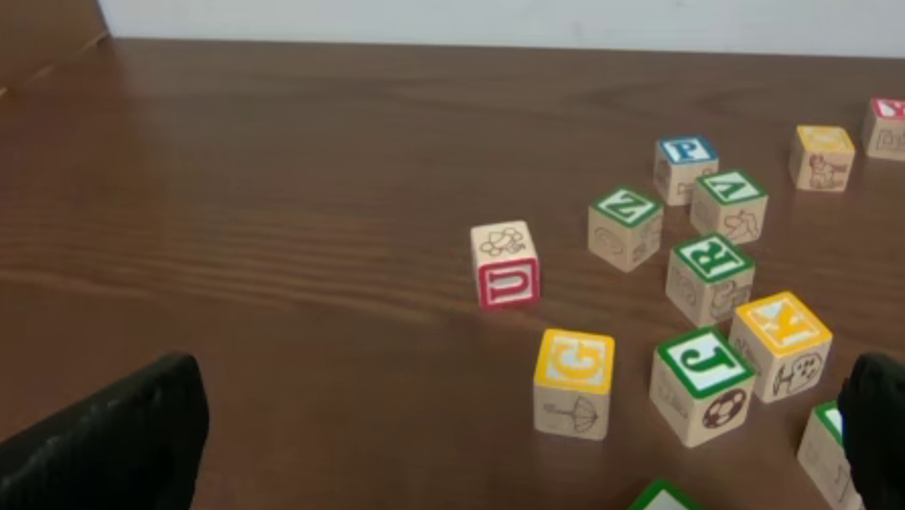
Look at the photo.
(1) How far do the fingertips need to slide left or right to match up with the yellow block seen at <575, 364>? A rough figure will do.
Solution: 2 centimetres right
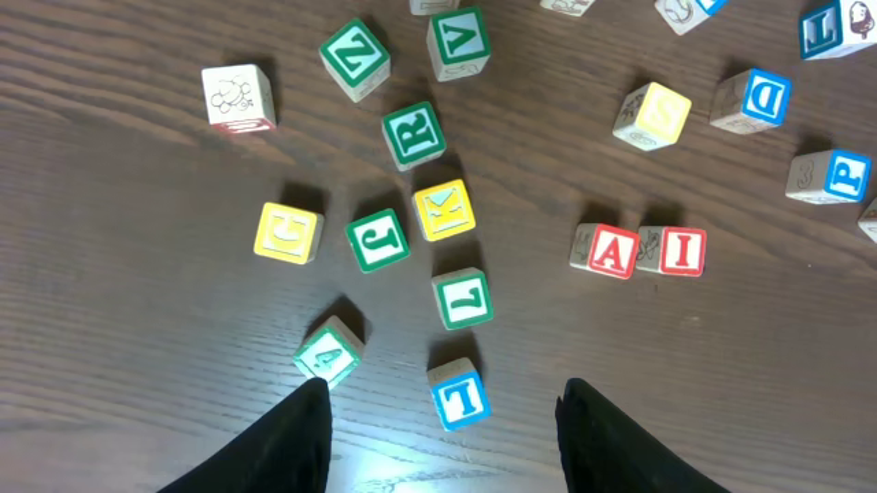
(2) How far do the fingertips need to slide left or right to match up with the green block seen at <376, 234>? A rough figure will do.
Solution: 4 centimetres left
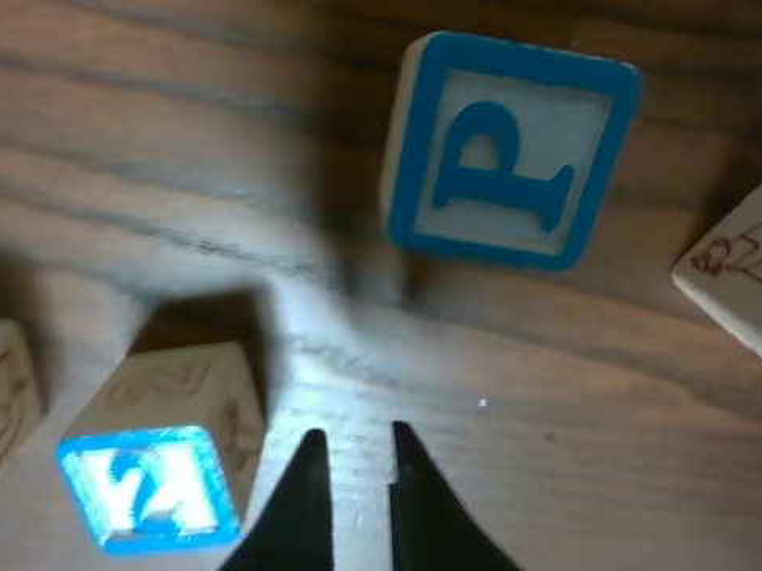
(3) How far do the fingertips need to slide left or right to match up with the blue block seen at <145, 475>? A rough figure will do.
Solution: 4 centimetres left
